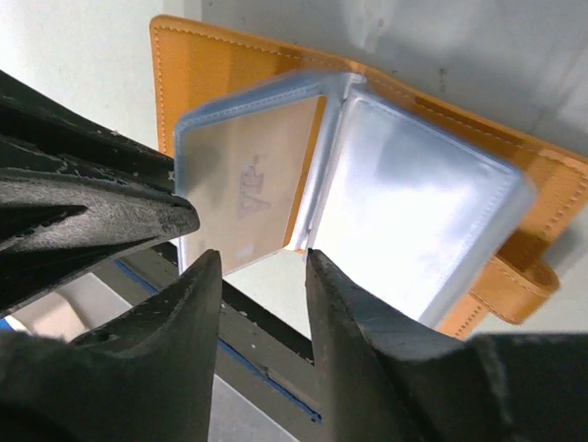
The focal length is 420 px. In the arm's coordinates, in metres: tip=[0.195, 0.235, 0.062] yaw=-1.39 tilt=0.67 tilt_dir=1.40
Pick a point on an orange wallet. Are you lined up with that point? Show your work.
Orange wallet: at (213, 62)
Spot straight below the gripper: (322, 200)
Offset right in the image ≈ -0.046 m
Offset up in the image ≈ 0.050 m
Image right, in the arm's axes = (cos(yaw), sin(yaw)) = (cos(-1.39), sin(-1.39)) = (0.180, -0.984)
Image up, in the arm's axes = (-sin(yaw), cos(yaw)) = (0.984, 0.180)
Move = offset right × image right + offset up × image up = -0.046 × (0.180, -0.984) + 0.050 × (0.984, 0.180) = (0.041, 0.054) m
Target = tip + move = (0.195, 0.235) + (0.041, 0.054) = (0.236, 0.289) m
Length of the move = √(0.041² + 0.054²) = 0.068 m
Lined up (within 0.02 m)? 0.068 ≥ 0.02, so no
